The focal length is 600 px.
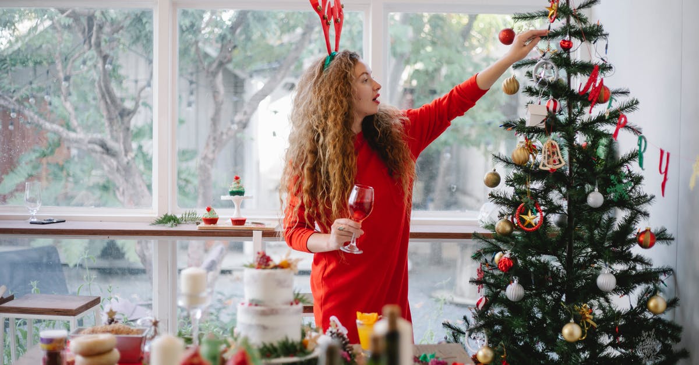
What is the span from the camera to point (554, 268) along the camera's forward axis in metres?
2.14

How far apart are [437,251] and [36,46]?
263 cm

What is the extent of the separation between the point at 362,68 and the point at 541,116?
63 centimetres

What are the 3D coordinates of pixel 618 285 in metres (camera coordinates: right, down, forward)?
(0.92, 0.35, 2.04)

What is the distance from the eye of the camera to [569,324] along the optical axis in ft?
6.37

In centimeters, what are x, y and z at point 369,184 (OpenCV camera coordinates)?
(6, 1, 197)

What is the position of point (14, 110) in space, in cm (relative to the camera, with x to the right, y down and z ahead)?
(-196, -42, 350)

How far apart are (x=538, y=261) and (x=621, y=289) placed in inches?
11.3

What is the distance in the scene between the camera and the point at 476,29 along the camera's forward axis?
3422mm

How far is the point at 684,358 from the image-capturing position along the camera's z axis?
2270 millimetres

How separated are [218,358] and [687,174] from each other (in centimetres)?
195

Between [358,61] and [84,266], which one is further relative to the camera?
[84,266]

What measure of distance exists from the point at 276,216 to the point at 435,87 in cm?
119

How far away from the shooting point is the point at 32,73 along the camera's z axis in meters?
3.49

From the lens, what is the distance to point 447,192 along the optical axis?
3.49 meters

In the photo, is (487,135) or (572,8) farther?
(487,135)

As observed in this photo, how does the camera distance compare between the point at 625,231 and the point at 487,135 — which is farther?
the point at 487,135

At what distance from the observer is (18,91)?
11.4 feet

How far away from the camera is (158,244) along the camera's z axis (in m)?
3.43

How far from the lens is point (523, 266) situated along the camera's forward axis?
2.11 m

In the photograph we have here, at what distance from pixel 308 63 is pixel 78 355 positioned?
2510 millimetres
